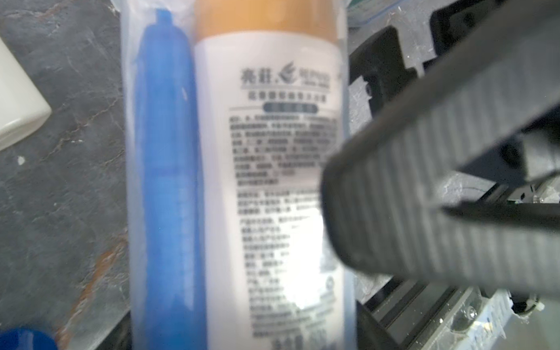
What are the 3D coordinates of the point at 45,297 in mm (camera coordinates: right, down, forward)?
(-112, 55, 119)

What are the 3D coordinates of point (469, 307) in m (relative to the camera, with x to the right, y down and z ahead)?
(0.195, 0.128, 0.322)

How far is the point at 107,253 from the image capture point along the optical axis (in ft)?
0.443

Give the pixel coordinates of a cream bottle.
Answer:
(272, 162)

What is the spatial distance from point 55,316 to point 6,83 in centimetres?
10.2

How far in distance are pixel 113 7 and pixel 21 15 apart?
0.145 feet

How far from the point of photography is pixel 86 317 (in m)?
0.129

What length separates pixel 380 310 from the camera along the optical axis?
0.825 ft

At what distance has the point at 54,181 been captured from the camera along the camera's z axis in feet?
0.402

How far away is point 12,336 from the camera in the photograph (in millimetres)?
110

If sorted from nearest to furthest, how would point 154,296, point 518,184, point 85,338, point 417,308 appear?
1. point 154,296
2. point 518,184
3. point 85,338
4. point 417,308

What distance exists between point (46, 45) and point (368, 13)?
0.765 ft

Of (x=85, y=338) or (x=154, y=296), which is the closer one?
(x=154, y=296)

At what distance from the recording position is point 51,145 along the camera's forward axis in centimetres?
12.2

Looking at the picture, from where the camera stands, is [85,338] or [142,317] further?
[85,338]

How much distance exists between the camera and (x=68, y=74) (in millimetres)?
127

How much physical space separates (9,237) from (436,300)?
342 millimetres

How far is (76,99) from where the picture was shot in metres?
0.129

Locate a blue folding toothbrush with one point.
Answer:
[165,162]
